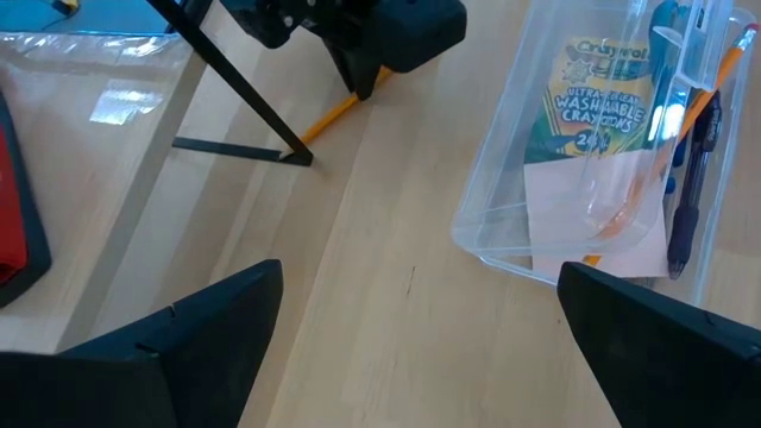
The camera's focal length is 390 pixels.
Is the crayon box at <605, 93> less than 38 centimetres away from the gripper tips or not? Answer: yes
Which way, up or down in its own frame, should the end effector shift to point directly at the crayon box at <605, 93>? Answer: up
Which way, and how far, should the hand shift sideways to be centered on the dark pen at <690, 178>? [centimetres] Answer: 18.5 centimetres right
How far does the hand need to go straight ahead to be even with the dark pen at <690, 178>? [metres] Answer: 0.141 metres
